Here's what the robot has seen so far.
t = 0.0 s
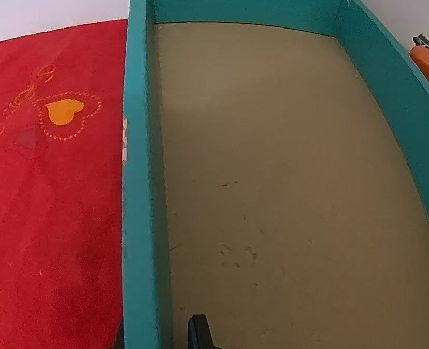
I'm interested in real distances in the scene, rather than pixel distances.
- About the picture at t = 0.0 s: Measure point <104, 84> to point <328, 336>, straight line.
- About 8.2 in.
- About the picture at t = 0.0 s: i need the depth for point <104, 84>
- Somewhere near 8.3 in.
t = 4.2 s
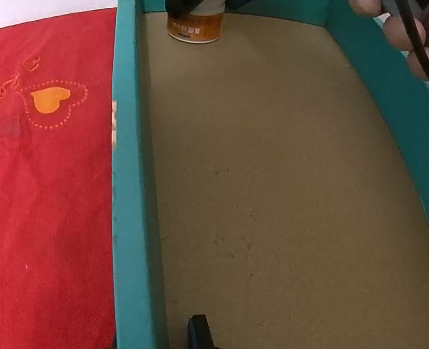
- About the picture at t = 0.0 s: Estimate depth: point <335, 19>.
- Point <335, 19> sits about 10.2 in away.
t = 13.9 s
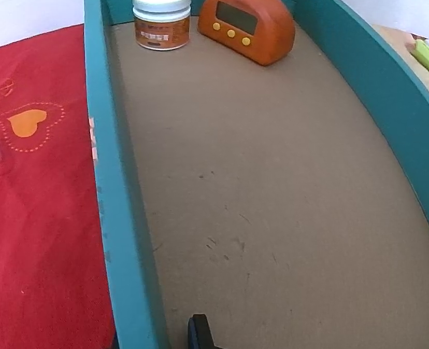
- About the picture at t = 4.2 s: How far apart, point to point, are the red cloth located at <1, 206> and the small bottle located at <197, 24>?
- I'd say 7.0 in.
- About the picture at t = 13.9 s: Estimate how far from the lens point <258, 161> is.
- 6.9 in, roughly.
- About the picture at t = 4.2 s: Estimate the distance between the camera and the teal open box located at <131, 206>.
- Looks like 3.6 in.
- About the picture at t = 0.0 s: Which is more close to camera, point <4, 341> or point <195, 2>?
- Pretty sure it's point <4, 341>.
